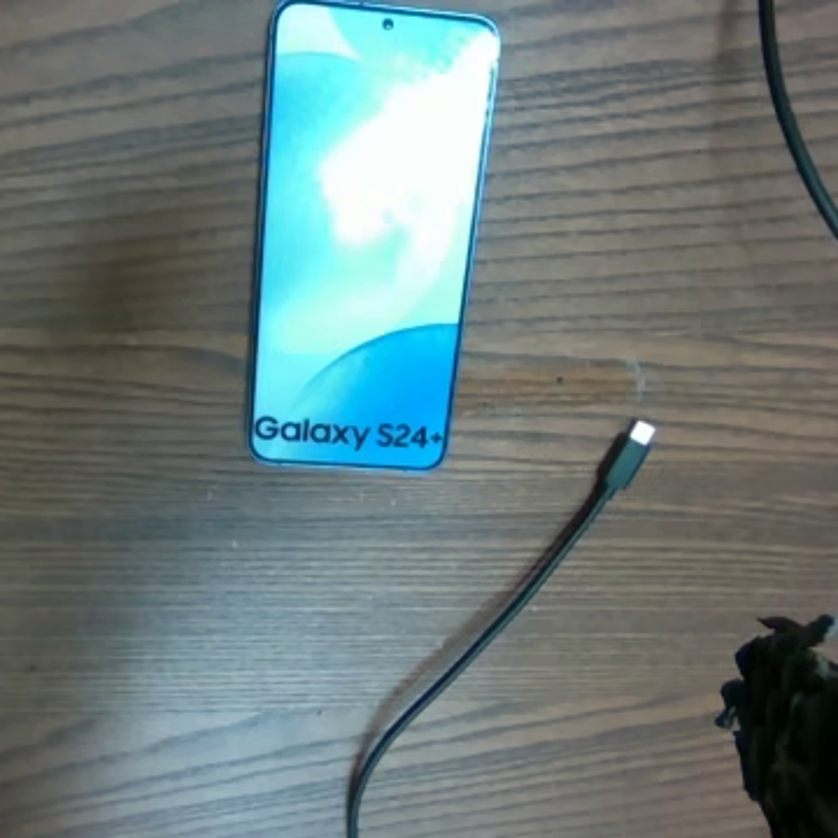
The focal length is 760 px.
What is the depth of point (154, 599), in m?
0.30
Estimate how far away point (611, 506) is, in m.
0.31
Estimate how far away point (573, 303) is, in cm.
28.4
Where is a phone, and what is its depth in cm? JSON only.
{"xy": [382, 73], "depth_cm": 24.8}
